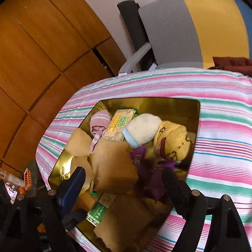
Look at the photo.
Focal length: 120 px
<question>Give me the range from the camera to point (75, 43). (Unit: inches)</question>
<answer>About 30.4 in</answer>
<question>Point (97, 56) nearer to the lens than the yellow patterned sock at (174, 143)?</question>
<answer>Nope</answer>
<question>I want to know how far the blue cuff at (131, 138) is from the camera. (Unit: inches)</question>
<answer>About 8.4 in</answer>
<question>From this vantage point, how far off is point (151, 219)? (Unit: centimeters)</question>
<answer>About 11.3 cm</answer>
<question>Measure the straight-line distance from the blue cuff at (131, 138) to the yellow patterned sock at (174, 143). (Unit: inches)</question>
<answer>About 3.3 in</answer>
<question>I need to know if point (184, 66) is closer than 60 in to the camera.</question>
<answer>Yep</answer>
